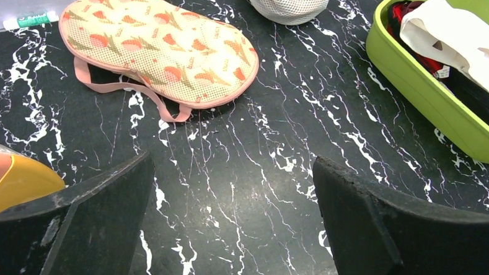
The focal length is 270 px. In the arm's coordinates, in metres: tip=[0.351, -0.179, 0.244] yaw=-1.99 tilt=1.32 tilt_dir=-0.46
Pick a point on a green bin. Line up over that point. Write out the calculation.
Green bin: pixel (469, 132)
Where the gripper would land: (209, 217)
Error right in the picture ~ 0.389 m
Error up in the picture ~ 0.123 m
Picture right, in the arm's axes = (cos(yaw), sin(yaw)) = (cos(-1.99), sin(-1.99)) = (-0.407, -0.913)
Picture up, in the arm's axes = (-sin(yaw), cos(yaw)) = (0.913, -0.407)
Move = error right * picture right + error up * picture up = 0.389 * (-0.407, -0.913) + 0.123 * (0.913, -0.407) = (-0.046, -0.405) m
Target = tip + move = (0.351, -0.179) + (-0.046, -0.405) = (0.305, -0.584) m
Distance to move = sqrt((-0.046)**2 + (-0.405)**2) = 0.408 m
Already lined up (within 0.02 m)? 0.408 >= 0.02, so no
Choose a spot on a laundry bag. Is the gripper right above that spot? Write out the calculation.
Laundry bag: pixel (129, 33)
Where the gripper would land: (209, 217)
Error right in the picture ~ -0.133 m
Error up in the picture ~ 0.253 m
Picture right, in the arm's axes = (cos(yaw), sin(yaw)) = (cos(-1.99), sin(-1.99)) = (-0.407, -0.913)
Picture up, in the arm's axes = (-sin(yaw), cos(yaw)) = (0.913, -0.407)
Move = error right * picture right + error up * picture up = -0.133 * (-0.407, -0.913) + 0.253 * (0.913, -0.407) = (0.285, 0.018) m
Target = tip + move = (0.351, -0.179) + (0.285, 0.018) = (0.636, -0.161) m
Distance to move = sqrt(0.285**2 + 0.018**2) = 0.286 m
Lined up (within 0.02 m)? 0.286 >= 0.02, so no
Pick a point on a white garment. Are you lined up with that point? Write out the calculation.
White garment: pixel (445, 33)
Where the gripper would land: (209, 217)
Error right in the picture ~ 0.336 m
Error up in the picture ~ 0.255 m
Picture right, in the arm's axes = (cos(yaw), sin(yaw)) = (cos(-1.99), sin(-1.99)) = (-0.407, -0.913)
Picture up, in the arm's axes = (-sin(yaw), cos(yaw)) = (0.913, -0.407)
Move = error right * picture right + error up * picture up = 0.336 * (-0.407, -0.913) + 0.255 * (0.913, -0.407) = (0.096, -0.411) m
Target = tip + move = (0.351, -0.179) + (0.096, -0.411) = (0.447, -0.590) m
Distance to move = sqrt(0.096**2 + (-0.411)**2) = 0.422 m
Lined up (within 0.02 m)? 0.422 >= 0.02, so no
